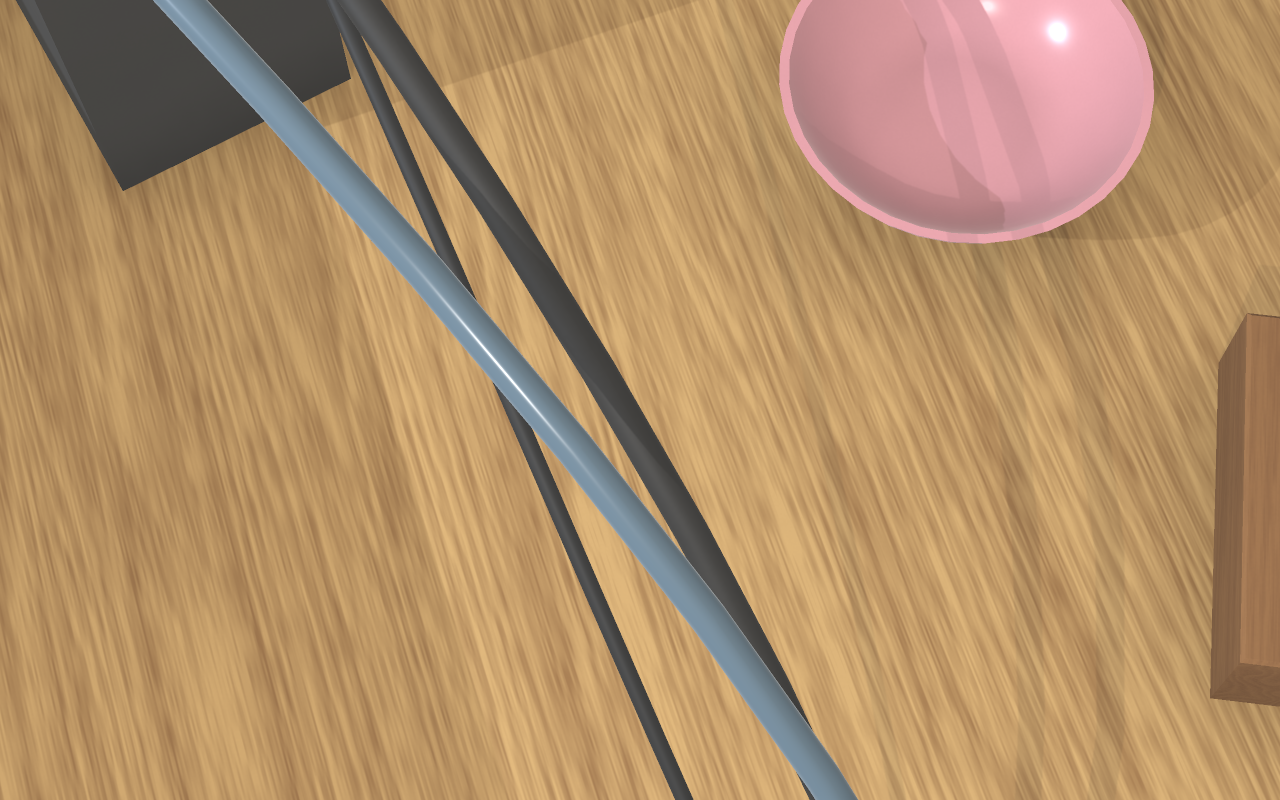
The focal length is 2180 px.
Input: What's the distance from my viewpoint to the bowl near (968, 109)? No need to be exact.
Output: The bowl near (968, 109) sits about 27 in away.
Input: Estimate the distance that separates pixel (1052, 194) and pixel (398, 199). No need to be exact.
Output: Somewhere around 8 in.
Input: What's the distance between pixel (1205, 454) and the bowl near (968, 109)? No need to be exact.
Output: That's roughly 5 in.
Input: Find the distance between pixel (1113, 96) and the camera. No need to be exact.
Output: Roughly 26 in from the viewpoint.
Input: Is pixel (1183, 742) less than 10 in out from the lens?
Output: No.
